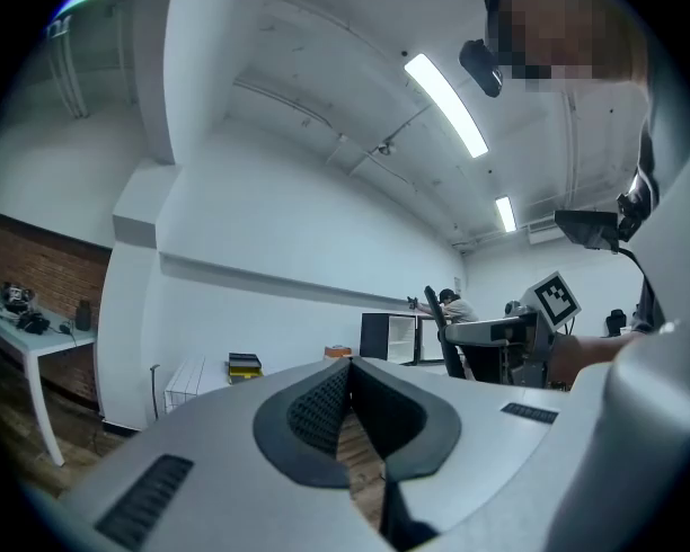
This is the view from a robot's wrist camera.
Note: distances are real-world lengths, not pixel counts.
distance between the spot at pixel (268, 172) and the spot at pixel (465, 213):
3.67 metres
the spot at pixel (327, 340) to the spot at pixel (332, 365) straight line:
1.79 metres
the spot at pixel (332, 365) vs the spot at pixel (389, 170) farther:
the spot at pixel (389, 170)
the spot at pixel (327, 340) z distance from camera:
1.76 metres
the spot at pixel (368, 230) or the spot at pixel (465, 213) in front:
the spot at pixel (368, 230)
camera depth of the spot at pixel (268, 172):
1.52 metres
